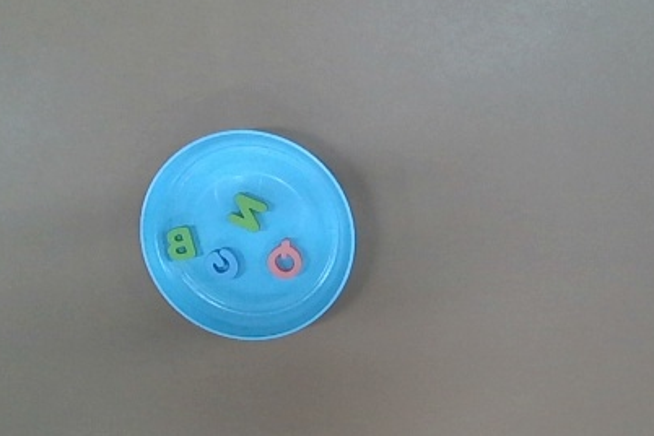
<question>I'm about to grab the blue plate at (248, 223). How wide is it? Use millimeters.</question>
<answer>~197 mm.</answer>
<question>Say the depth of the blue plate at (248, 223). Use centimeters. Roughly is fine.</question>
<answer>~59 cm.</answer>
